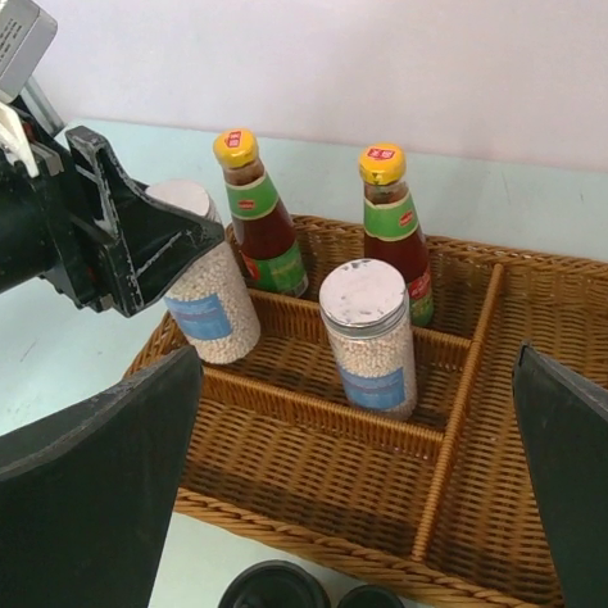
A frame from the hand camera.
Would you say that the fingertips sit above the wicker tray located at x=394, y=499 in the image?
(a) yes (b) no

(a)

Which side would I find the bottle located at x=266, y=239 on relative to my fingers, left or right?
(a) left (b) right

(a)

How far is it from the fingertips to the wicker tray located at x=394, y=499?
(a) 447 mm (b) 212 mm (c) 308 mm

(c)

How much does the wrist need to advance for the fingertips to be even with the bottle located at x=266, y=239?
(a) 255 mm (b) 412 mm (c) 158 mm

(a)

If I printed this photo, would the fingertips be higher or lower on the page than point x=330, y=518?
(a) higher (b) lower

(a)

